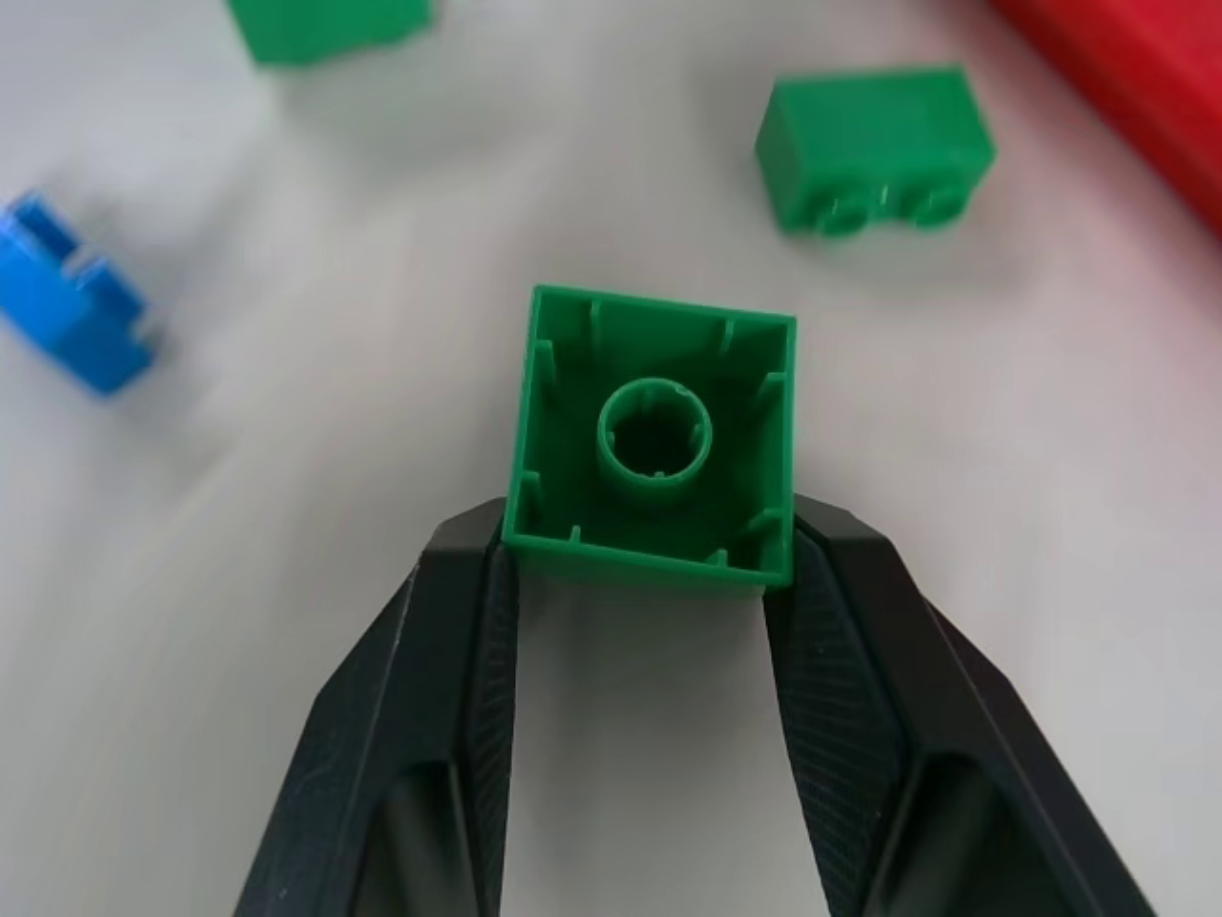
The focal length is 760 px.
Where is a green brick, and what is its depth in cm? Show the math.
Position in the image: (333, 37)
Endpoints: (243, 32), (411, 32)
Span in pixels = 411 - 243 = 168 px
Actual span ≈ 2.7 cm
Depth = focal length * actual span / span in pixels = 760 * 2.7 / 168 = 12.2 cm
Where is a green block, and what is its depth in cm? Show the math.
Position in the image: (655, 415)
Endpoints: (643, 580), (679, 305)
Span in pixels = sqrt((679 - 643)^2 + (580 - 305)^2) = 277 px
Actual span ≈ 3.1 cm
Depth = focal length * actual span / span in pixels = 760 * 3.1 / 277 = 8.5 cm
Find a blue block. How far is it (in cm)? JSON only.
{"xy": [79, 314], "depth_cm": 9.6}
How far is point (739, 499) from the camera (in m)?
0.092
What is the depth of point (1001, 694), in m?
0.063
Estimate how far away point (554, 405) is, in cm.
9.5
